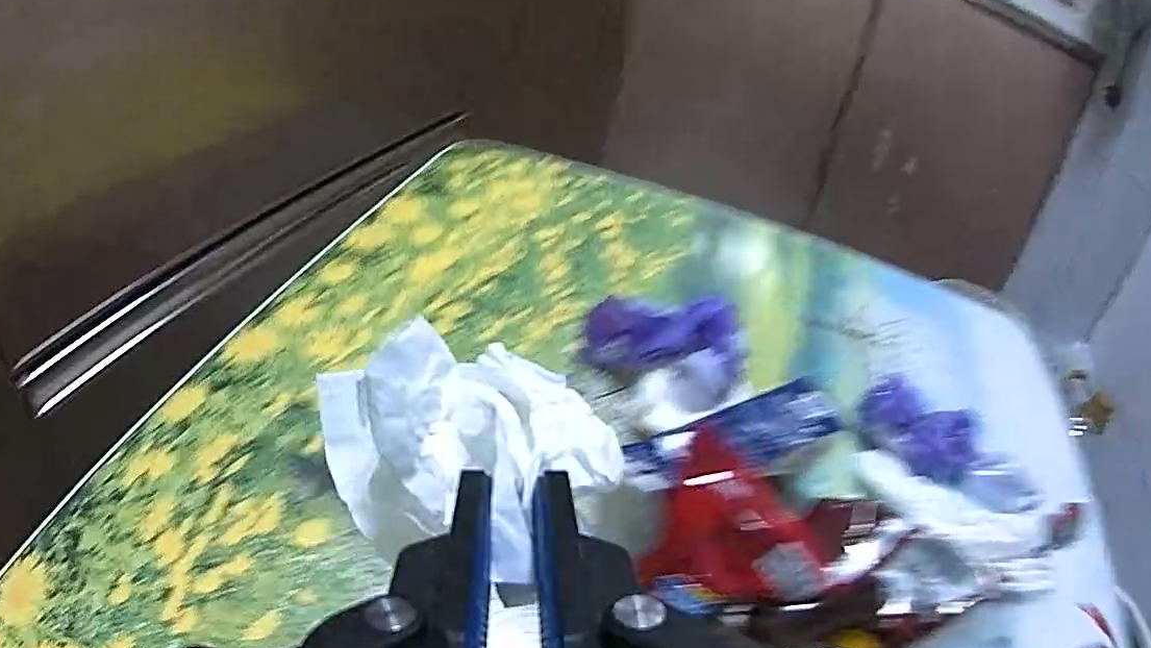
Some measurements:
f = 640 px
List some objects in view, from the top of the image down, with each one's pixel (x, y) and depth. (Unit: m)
purple crumpled plastic: [623, 335]; 0.346 m
purple crumpled plastic: [941, 446]; 0.303 m
red snack wrapper: [728, 532]; 0.209 m

